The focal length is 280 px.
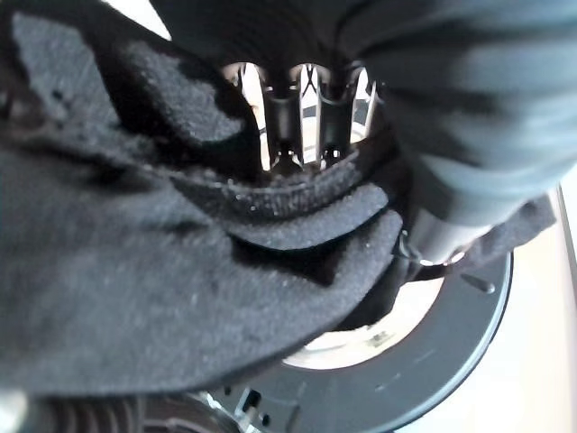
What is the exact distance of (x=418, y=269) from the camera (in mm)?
102

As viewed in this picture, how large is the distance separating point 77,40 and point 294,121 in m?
0.079

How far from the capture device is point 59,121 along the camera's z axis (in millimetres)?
61

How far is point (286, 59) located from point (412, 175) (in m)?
0.045

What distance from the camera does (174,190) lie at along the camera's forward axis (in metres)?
0.070

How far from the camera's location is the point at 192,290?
2.76 inches

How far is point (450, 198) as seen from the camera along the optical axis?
0.068 m

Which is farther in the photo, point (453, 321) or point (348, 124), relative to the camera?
point (453, 321)

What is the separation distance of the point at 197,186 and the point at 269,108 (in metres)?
0.062

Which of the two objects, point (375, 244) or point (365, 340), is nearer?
point (375, 244)

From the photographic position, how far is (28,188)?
0.058 metres

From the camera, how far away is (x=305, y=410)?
0.292 m

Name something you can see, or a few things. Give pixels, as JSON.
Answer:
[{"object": "dark cloth", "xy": [135, 271]}]

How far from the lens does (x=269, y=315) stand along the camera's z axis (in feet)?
0.249

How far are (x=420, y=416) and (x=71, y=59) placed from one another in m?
0.339

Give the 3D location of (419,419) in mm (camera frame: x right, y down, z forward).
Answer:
(119, 177, 269)

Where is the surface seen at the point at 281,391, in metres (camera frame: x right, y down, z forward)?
(-0.014, 0.173, 0.306)
